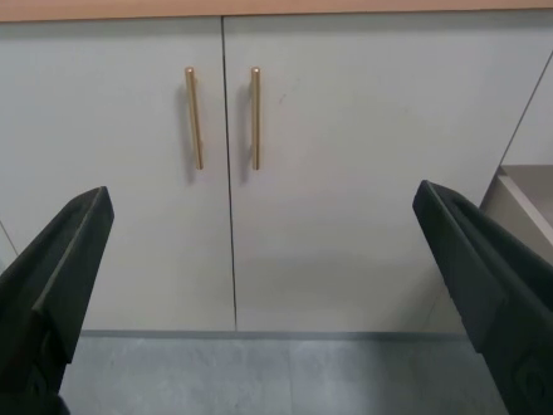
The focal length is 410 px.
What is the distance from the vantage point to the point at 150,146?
57.1 cm

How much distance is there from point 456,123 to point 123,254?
57.5 centimetres

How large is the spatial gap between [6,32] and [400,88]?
1.623ft

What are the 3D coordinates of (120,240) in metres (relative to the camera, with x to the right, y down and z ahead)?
(-0.275, 0.059, 0.684)

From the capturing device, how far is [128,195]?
624mm

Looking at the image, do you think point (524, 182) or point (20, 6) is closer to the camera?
point (20, 6)

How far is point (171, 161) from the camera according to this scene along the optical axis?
590mm

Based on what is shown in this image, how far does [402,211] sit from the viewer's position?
2.232ft

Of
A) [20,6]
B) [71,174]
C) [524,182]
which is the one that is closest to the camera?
[20,6]

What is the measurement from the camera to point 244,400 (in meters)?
0.869

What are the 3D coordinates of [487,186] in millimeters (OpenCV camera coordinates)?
(323, -31, 654)

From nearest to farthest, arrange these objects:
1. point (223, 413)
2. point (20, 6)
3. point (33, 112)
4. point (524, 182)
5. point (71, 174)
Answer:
1. point (20, 6)
2. point (33, 112)
3. point (71, 174)
4. point (524, 182)
5. point (223, 413)

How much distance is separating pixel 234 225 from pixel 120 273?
0.251 meters

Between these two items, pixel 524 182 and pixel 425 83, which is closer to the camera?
pixel 425 83

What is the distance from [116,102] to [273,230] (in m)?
0.323

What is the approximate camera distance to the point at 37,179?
0.593 m

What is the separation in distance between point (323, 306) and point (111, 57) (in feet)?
1.984

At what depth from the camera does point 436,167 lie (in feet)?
2.052

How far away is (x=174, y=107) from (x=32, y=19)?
7.61 inches

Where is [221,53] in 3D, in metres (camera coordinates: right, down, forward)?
(-0.068, -0.189, 0.495)

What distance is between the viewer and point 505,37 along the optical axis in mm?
508

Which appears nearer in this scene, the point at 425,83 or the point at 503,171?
the point at 425,83

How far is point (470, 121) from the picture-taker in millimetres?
579
